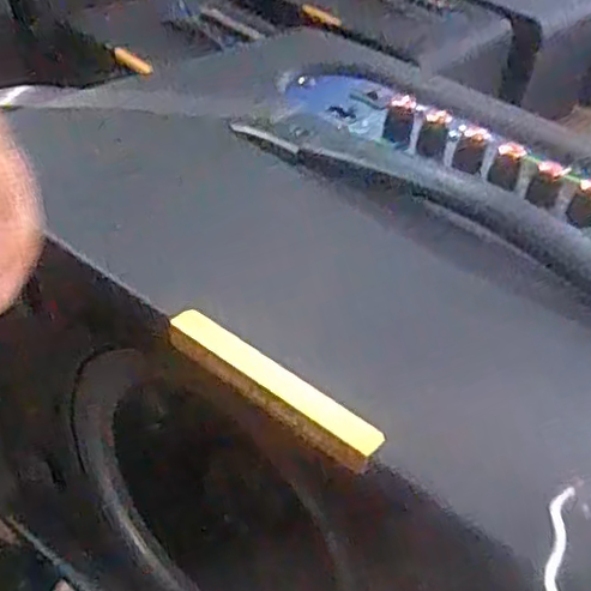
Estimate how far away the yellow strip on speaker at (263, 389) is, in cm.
23.7
